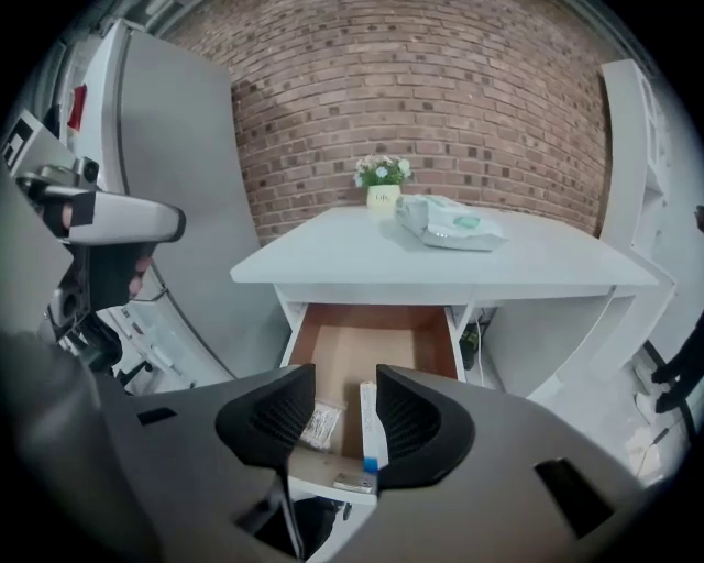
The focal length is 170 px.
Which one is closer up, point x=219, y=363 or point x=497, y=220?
Looks like point x=497, y=220.
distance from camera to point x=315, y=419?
About 25.3 cm.
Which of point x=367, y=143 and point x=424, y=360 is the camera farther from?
The more distant is point x=367, y=143.
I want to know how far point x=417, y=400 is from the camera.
I'd say 6.6 cm.
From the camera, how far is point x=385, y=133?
Roughly 50.6 cm.
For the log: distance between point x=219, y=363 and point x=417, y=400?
Roughly 68.5 cm in a straight line.
